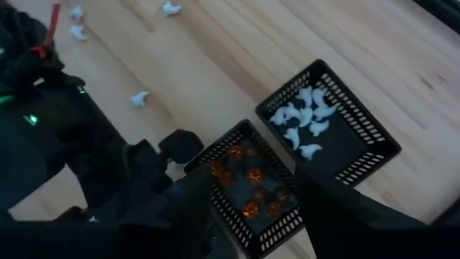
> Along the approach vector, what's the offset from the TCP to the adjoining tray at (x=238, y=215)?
0.185 m.
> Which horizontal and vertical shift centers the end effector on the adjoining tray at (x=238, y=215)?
Left: 0.001 m / down: 0.184 m.
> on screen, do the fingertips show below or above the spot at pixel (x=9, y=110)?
Below.
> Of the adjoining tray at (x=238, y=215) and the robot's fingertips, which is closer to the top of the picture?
The robot's fingertips.
